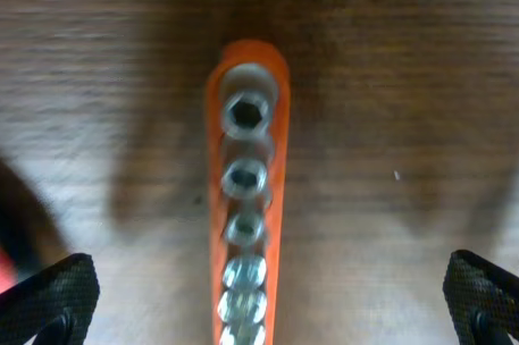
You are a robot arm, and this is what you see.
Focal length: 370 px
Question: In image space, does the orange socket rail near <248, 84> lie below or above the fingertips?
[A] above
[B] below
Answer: A

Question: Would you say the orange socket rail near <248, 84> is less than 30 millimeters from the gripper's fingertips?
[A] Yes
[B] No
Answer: B

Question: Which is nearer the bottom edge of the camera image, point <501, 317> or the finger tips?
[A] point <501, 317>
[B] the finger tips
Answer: A

